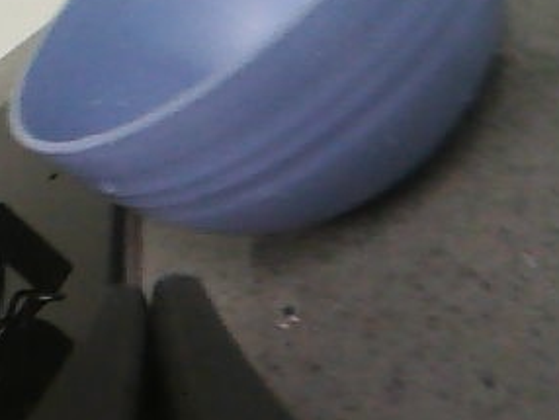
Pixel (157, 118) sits 20.4 cm from the camera.
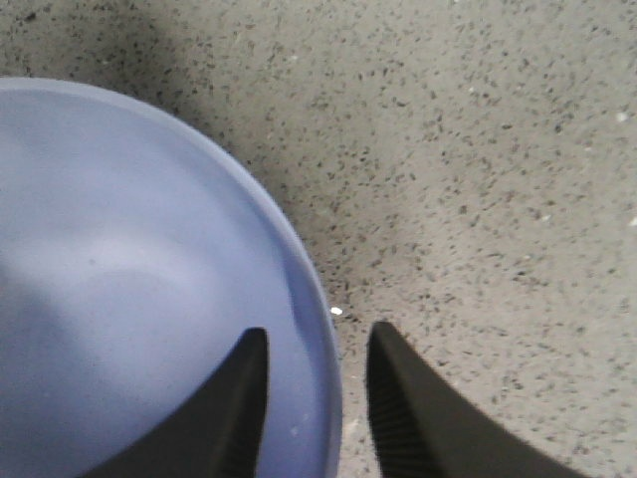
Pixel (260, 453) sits 9.5 cm from the camera.
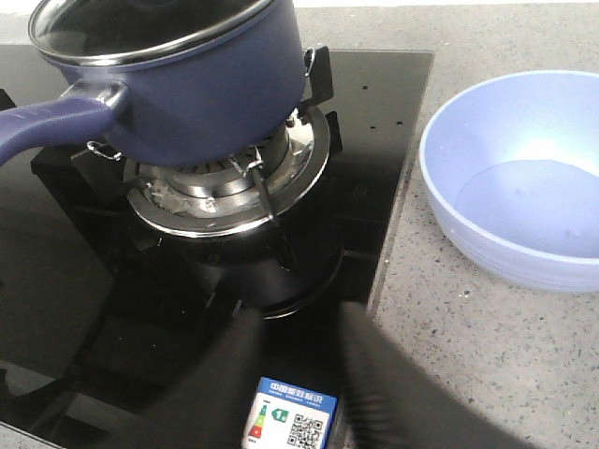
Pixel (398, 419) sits 6.7 cm from the camera.
